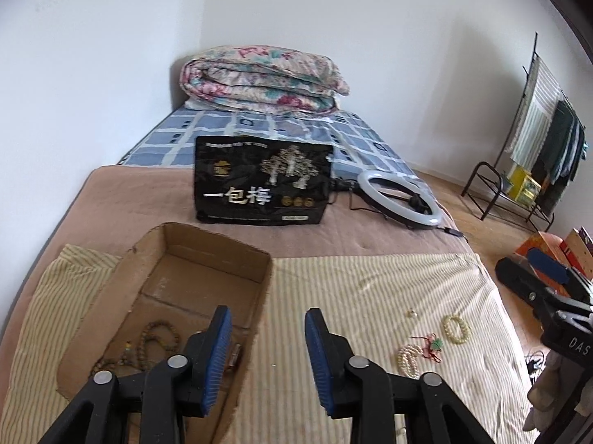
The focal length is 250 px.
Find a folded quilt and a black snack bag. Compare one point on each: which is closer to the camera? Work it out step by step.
Folded quilt: pixel (261, 84), depth ~ 92.5 cm
Black snack bag: pixel (263, 186), depth ~ 42.0 cm
Comparison: 42.0 < 92.5
Closer to the camera: black snack bag
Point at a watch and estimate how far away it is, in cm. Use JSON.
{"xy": [236, 354], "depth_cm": 25.8}
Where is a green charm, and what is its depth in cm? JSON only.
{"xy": [433, 345], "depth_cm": 30.7}
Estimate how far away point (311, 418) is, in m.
0.235
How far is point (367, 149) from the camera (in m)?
0.913
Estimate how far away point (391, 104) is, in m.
1.368
